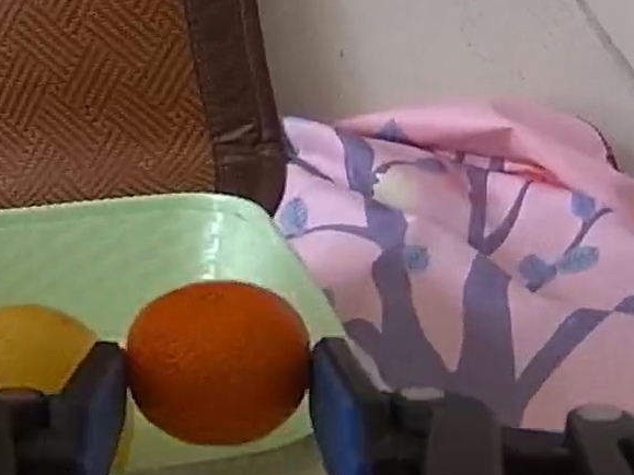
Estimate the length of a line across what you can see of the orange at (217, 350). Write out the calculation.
True size ≈ 2.9 cm
Opposite edges: (217, 280), (217, 445)
Size in pixels = 445 − 280 = 165 px
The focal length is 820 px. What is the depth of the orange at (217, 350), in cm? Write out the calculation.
Depth = focal length × true size ÷ size in pixels = 820 × 2.9 ÷ 165 = 14.4 cm
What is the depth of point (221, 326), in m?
0.137
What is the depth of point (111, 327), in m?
0.311
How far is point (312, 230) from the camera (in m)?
0.379
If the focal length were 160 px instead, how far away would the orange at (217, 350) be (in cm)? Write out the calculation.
Depth = focal length × true size ÷ size in pixels = 160 × 2.9 ÷ 165 = 2.8 cm
